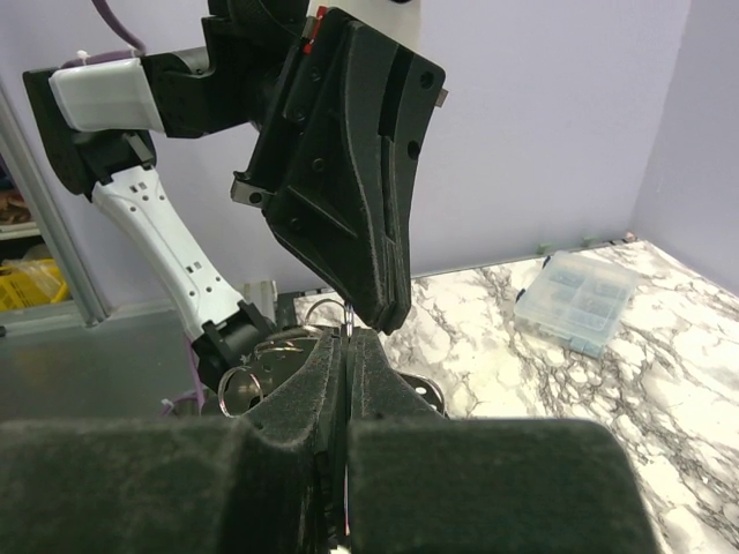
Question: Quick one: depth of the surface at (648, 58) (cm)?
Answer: 76.4 cm.

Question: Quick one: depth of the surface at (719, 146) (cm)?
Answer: 73.1 cm.

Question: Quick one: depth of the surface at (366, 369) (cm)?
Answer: 10.2 cm.

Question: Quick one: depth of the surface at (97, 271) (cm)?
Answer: 74.0 cm.

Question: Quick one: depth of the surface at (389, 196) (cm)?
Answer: 18.9 cm.

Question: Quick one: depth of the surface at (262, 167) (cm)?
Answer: 21.5 cm.

